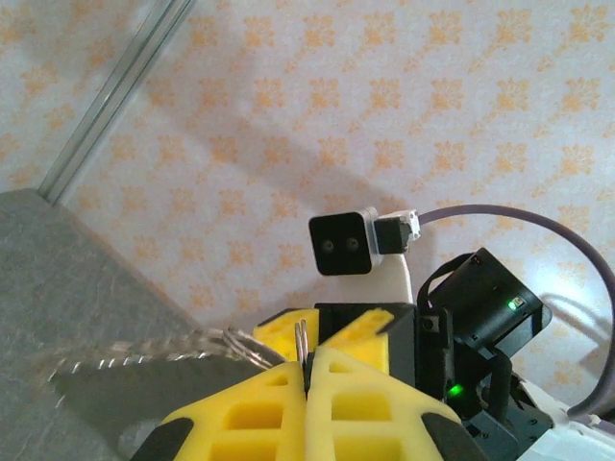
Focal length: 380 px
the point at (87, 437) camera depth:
44 centimeters.
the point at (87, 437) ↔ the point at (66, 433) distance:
2 centimeters.
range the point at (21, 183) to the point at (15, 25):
31 centimeters.
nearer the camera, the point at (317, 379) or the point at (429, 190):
The point at (317, 379).
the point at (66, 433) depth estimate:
42 centimeters.
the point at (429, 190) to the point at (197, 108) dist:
41 centimeters.
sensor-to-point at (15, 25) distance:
43 centimeters.
